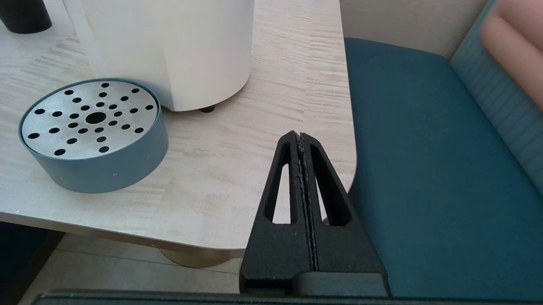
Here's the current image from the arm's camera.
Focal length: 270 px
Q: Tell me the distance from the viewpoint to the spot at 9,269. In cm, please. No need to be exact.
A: 79 centimetres
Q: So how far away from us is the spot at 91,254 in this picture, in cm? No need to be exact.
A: 94 centimetres
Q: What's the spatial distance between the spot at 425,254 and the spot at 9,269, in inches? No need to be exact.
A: 44 inches
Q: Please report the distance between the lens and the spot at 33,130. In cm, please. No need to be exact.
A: 25 centimetres
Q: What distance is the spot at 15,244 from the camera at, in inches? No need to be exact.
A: 32 inches
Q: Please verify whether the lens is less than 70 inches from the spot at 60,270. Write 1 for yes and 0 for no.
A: 1
